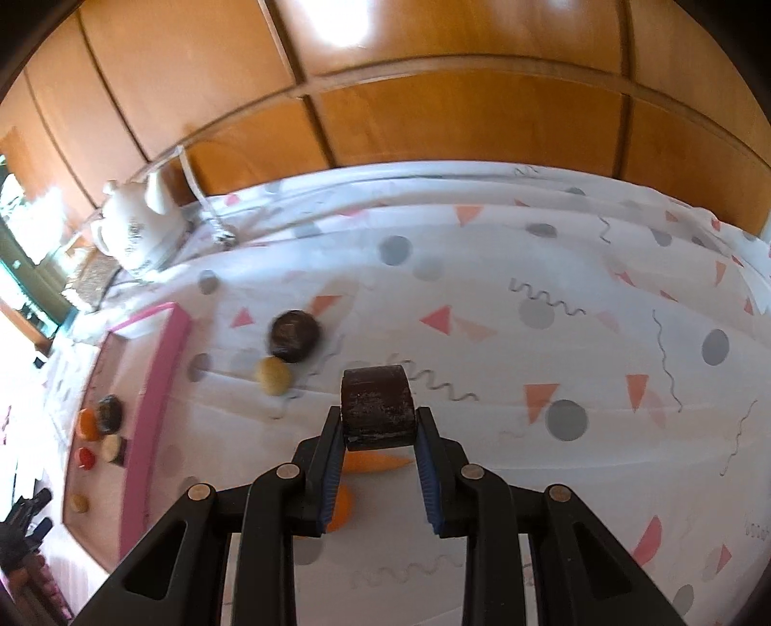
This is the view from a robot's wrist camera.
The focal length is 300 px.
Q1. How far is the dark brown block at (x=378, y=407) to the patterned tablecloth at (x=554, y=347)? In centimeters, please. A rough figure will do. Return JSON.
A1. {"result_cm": 15}

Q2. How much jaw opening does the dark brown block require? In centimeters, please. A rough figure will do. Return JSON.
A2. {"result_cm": 3}

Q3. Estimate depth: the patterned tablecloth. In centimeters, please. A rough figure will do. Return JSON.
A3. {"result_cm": 19}

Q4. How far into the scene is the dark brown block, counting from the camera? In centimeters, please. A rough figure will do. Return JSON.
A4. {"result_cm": 11}

